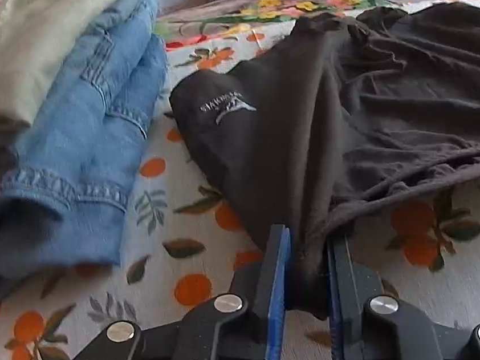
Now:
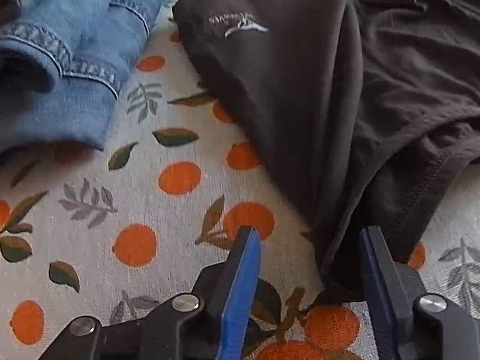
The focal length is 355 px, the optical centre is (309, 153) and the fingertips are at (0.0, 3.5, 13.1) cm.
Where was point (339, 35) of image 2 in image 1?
[314, 113]
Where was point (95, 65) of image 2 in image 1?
[99, 186]
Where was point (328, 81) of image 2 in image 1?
[302, 167]
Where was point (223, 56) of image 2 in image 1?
[216, 147]
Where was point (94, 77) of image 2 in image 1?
[101, 199]
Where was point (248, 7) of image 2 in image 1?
[236, 85]
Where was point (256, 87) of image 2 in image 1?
[244, 176]
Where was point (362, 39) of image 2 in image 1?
[343, 107]
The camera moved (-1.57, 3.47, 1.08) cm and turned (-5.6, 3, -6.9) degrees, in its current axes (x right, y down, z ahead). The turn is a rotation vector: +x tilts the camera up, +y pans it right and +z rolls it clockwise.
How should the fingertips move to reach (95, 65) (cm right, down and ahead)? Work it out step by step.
In image 1: (99, 186)
Lens distortion: too large to triangulate
Depth ≈ 16.5 cm
Right of the camera ≈ -11.7 cm
Down from the camera ≈ -4.8 cm
From the fingertips = (right, down, depth) - fingertips = (-11.7, -4.8, 16.5) - (0.0, 3.5, 13.1) = (-11.7, -8.3, 3.4) cm
Between the fingers? no
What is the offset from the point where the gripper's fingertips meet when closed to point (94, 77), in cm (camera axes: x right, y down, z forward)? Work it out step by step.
In image 1: (101, 199)
Lens distortion: too large to triangulate
Depth ≈ 16.2 cm
Right of the camera ≈ -11.5 cm
Down from the camera ≈ -4.1 cm
From the fingertips = (right, down, depth) - fingertips = (-11.5, -4.1, 16.2) - (0.0, 3.5, 13.1) = (-11.5, -7.6, 3.1) cm
Between the fingers? no
